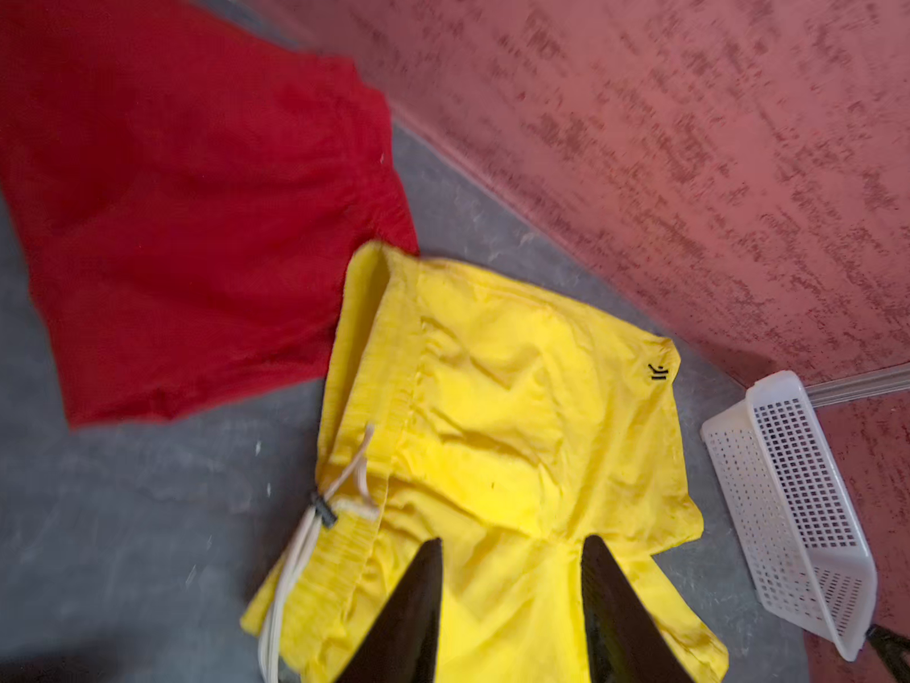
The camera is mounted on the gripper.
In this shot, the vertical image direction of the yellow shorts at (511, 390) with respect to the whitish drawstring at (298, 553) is up.
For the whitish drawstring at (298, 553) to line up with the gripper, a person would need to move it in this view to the right.
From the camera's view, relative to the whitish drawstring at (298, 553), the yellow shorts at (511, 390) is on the right.
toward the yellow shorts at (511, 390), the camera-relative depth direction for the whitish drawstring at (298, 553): farther
